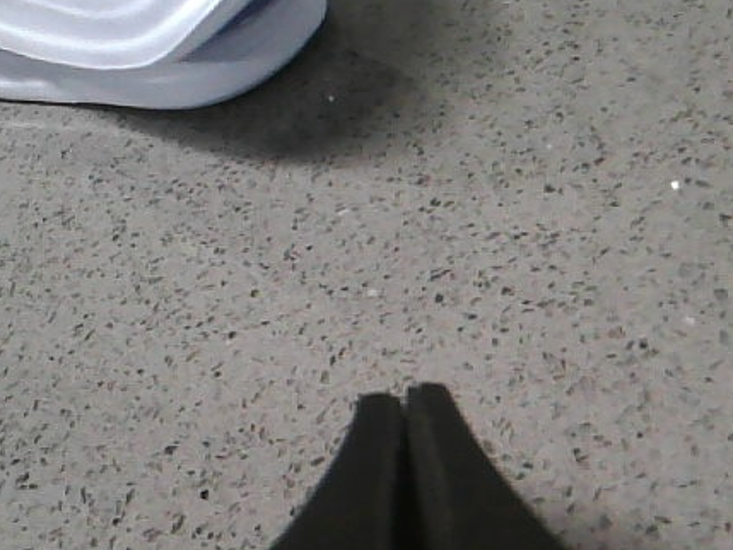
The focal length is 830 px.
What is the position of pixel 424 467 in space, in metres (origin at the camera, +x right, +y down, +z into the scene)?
(0.006, 0.021, 0.092)

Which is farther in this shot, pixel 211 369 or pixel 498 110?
pixel 498 110

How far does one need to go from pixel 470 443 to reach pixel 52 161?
248 millimetres

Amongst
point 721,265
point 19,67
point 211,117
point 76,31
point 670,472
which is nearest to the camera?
point 670,472

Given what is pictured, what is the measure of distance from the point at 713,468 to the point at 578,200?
0.078m

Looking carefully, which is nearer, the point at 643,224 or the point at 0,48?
the point at 643,224

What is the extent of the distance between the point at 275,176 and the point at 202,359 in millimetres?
65

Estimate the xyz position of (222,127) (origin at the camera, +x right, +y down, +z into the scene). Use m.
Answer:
(-0.049, -0.050, 0.284)

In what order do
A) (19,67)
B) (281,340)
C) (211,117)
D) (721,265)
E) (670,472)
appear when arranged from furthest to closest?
(19,67)
(211,117)
(281,340)
(721,265)
(670,472)

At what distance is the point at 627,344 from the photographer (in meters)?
0.187

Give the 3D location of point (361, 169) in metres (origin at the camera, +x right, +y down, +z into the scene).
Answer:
(-0.002, -0.032, 0.250)

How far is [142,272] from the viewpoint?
0.252 meters

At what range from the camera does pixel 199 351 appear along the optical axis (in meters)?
0.227

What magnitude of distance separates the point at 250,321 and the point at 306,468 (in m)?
0.048

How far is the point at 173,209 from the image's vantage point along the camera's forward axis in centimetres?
26.6

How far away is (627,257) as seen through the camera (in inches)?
7.90

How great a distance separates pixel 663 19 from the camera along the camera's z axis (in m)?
0.247

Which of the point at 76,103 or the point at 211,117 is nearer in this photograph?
the point at 211,117

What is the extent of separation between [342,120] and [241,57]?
40 mm

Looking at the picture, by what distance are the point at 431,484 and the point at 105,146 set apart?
9.53 inches

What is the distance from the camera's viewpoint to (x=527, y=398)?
0.615 feet

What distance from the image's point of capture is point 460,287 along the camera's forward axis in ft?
0.693

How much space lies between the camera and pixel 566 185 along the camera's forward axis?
0.723 ft
